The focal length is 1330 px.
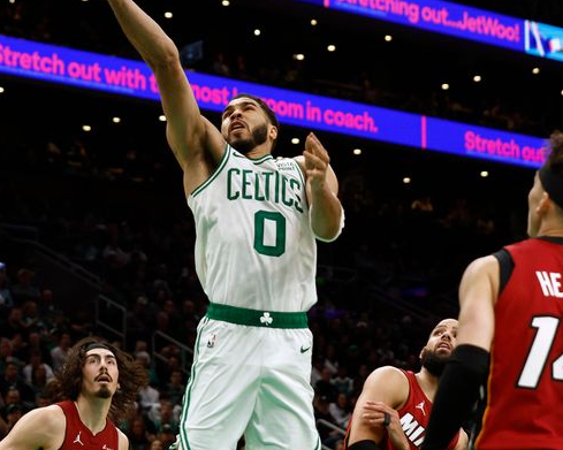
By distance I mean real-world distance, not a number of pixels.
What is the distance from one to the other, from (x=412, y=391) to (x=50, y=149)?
23.2m

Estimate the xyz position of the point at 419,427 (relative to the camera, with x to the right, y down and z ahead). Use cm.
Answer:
(69, 101, 670)

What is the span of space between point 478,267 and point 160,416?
13.2 meters

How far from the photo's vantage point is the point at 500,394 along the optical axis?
13.5 feet

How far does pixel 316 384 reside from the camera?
21.1 meters

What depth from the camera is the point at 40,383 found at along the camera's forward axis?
17.1 meters

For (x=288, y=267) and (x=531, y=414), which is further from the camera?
(x=288, y=267)

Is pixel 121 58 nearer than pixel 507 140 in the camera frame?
Yes

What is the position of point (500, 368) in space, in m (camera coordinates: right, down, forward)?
(0.67, 0.44, 4.11)

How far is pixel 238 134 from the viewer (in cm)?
646

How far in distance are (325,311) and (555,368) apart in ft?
72.5

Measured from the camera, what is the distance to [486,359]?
3.99m

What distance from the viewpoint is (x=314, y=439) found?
20.5ft

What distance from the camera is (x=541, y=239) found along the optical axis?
14.0 feet

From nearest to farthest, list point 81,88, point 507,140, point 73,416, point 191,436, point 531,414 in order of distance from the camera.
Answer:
point 531,414, point 191,436, point 73,416, point 81,88, point 507,140

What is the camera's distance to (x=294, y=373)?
20.2 feet

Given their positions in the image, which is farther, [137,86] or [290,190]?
[137,86]

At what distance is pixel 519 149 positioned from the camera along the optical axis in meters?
31.3

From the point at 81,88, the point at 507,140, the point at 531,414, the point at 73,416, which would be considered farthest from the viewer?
the point at 507,140

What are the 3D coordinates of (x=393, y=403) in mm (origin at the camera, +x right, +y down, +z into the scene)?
(558, 893, 6700)

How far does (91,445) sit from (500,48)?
2476cm

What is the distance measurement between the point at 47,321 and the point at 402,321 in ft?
30.8

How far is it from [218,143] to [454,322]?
1606 mm
